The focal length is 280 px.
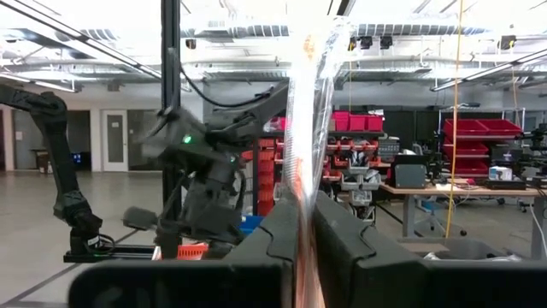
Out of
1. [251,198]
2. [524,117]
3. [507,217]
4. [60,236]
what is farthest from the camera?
[524,117]

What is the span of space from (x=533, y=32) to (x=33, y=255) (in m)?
6.48

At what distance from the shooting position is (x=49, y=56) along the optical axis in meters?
4.54

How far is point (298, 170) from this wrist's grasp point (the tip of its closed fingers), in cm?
2.2

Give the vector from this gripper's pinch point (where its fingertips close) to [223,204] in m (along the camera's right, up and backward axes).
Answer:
(-0.079, -0.047, -0.259)

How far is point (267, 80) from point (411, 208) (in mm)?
3561

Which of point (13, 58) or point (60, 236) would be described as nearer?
point (60, 236)

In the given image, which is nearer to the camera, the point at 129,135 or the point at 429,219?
the point at 429,219

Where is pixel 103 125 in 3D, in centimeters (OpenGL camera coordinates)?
(-323.7, 56.5, -516.3)

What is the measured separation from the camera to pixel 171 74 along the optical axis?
651mm

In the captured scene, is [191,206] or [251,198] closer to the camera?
[191,206]

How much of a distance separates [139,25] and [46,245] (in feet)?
9.57

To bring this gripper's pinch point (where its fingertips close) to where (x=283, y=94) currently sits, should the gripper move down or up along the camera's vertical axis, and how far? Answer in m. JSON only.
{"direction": "up", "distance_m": 0.133}

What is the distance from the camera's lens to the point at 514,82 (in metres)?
4.69

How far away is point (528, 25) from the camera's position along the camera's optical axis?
3.61 metres

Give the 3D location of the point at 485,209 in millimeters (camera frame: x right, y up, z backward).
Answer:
(3304, -848, -4272)

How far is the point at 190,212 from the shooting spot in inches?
13.76

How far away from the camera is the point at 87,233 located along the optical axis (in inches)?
27.04

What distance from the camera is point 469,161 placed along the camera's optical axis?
3.73 metres

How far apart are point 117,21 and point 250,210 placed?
3140 mm

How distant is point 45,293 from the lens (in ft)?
6.66

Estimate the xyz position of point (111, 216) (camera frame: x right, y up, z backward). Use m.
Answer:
(-2.108, -0.796, -3.520)

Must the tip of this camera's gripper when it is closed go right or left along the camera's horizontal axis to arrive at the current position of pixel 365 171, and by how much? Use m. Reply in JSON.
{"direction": "right", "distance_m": 0.716}

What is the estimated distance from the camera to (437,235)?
321.0cm

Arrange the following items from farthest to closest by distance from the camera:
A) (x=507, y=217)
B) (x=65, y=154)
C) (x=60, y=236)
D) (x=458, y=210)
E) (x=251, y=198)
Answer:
1. (x=458, y=210)
2. (x=507, y=217)
3. (x=60, y=236)
4. (x=251, y=198)
5. (x=65, y=154)

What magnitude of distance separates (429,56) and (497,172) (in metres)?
2.59

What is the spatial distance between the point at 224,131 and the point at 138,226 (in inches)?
6.36
